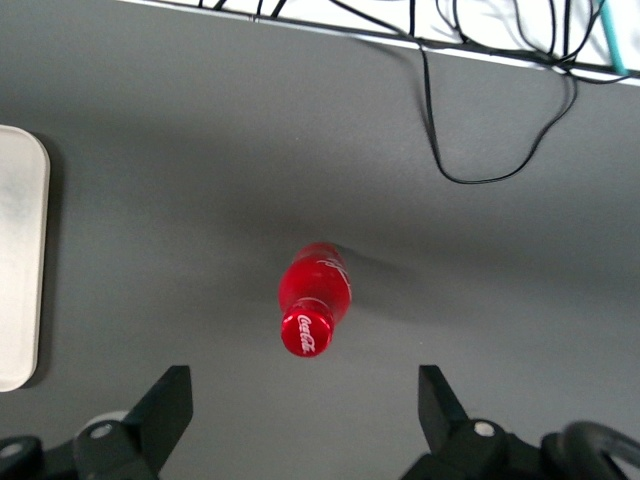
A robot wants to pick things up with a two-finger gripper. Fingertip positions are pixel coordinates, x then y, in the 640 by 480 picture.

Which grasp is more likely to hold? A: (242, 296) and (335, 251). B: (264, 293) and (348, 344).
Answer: B

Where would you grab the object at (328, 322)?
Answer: [[271, 294], [353, 311]]

